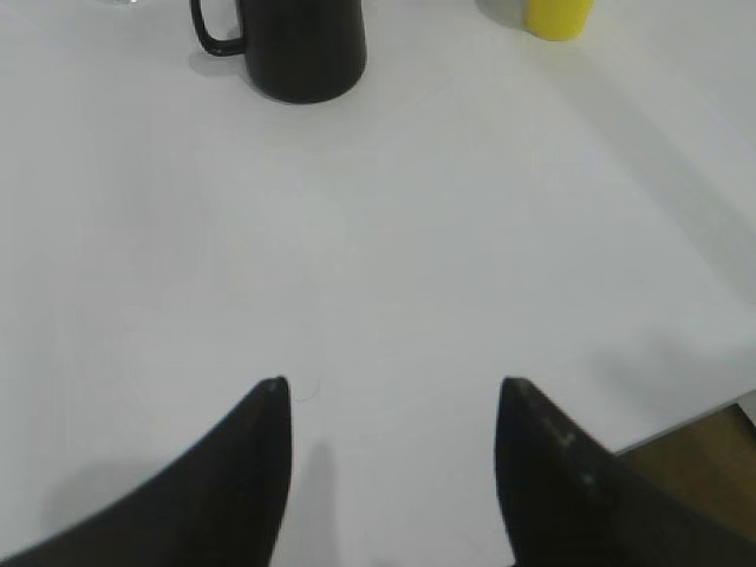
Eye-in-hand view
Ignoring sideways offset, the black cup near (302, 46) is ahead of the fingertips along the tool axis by 30.7 centimetres.
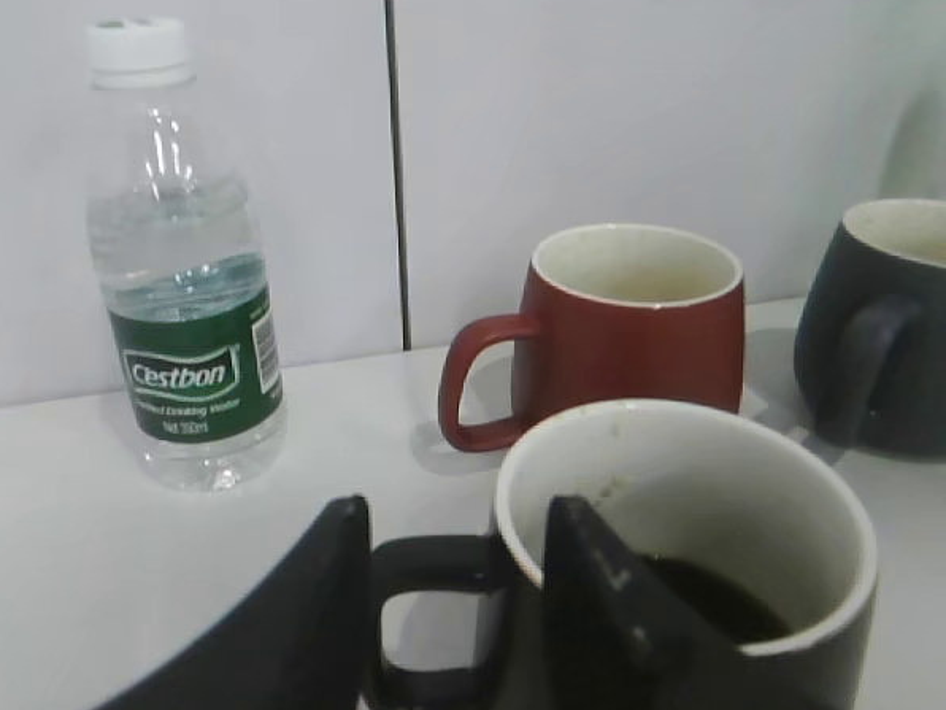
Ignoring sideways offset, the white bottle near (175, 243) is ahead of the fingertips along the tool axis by 16.4 centimetres.
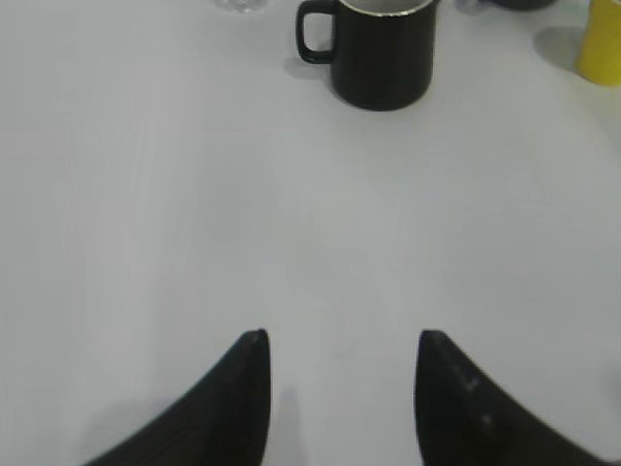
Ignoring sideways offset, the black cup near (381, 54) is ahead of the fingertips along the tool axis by 31.5 centimetres.
